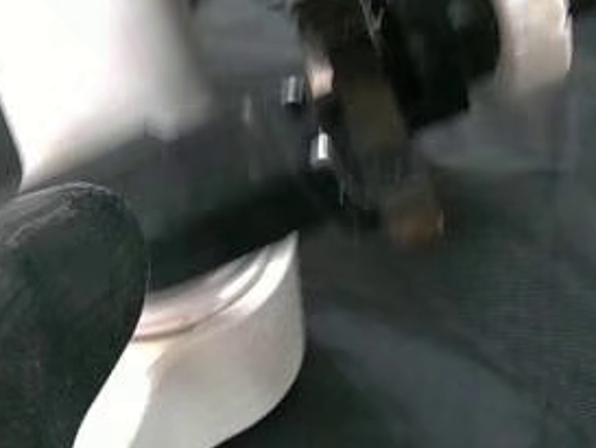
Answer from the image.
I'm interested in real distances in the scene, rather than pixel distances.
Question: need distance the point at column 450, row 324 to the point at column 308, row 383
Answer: My estimate is 0.044 m.

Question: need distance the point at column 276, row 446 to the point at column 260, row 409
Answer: My estimate is 0.011 m.

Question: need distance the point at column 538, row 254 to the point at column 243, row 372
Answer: My estimate is 0.103 m.

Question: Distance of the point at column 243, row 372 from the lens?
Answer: 0.221 m, roughly.

